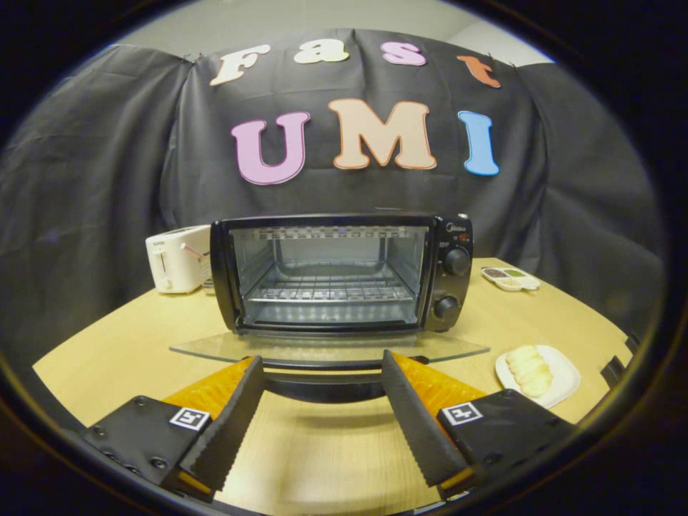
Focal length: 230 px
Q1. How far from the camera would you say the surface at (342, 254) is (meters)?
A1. 0.493 m

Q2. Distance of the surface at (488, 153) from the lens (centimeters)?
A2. 68.4 cm

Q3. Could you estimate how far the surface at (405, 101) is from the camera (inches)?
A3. 24.7 in

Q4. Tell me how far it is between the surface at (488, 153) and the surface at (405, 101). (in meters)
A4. 0.375 m

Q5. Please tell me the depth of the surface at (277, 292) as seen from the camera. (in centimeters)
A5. 37.7 cm

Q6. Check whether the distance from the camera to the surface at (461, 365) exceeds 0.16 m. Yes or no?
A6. Yes

